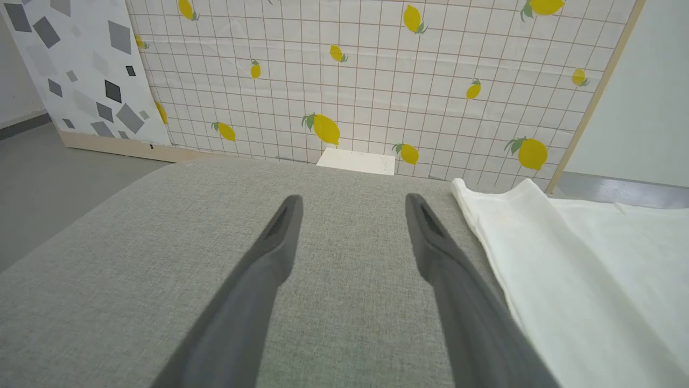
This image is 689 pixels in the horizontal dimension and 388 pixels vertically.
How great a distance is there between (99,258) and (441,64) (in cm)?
72.9

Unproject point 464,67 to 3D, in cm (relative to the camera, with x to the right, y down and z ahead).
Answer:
(30.4, -29.3, 65.2)

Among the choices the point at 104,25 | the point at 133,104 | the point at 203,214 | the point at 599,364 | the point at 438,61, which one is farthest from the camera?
the point at 133,104

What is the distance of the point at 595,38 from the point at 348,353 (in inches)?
32.58

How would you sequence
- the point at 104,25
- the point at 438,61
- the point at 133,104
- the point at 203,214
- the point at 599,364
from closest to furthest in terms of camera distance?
the point at 599,364 < the point at 203,214 < the point at 438,61 < the point at 104,25 < the point at 133,104

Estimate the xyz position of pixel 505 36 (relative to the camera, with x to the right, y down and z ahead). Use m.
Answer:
(0.378, -0.345, 0.601)

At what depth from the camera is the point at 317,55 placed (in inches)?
27.62

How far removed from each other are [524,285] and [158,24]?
1.00 meters

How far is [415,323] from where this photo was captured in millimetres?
148

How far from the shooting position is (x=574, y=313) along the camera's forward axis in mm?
153

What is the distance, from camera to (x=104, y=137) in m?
1.00

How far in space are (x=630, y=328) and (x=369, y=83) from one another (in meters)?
0.68

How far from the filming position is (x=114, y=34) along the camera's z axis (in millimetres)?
756

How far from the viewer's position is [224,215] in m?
0.23

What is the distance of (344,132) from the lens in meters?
0.81

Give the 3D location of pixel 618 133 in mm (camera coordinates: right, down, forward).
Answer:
(902, -168, 821)

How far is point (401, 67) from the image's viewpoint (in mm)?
681

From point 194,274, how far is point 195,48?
80.2cm

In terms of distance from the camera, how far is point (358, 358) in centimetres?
13.1

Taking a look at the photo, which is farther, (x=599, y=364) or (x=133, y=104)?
(x=133, y=104)

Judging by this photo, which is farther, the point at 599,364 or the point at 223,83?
the point at 223,83

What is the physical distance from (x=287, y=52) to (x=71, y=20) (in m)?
0.70

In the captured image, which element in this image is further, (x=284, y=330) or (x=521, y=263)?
(x=521, y=263)
